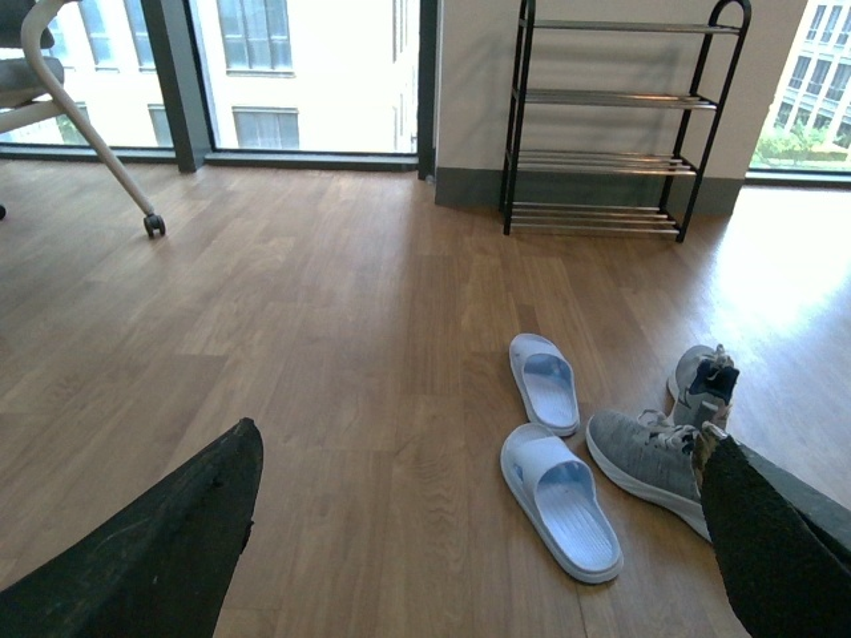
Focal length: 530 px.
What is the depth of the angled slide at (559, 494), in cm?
66.5
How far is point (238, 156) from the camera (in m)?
2.03
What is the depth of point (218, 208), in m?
1.63
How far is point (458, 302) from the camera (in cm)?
111.9
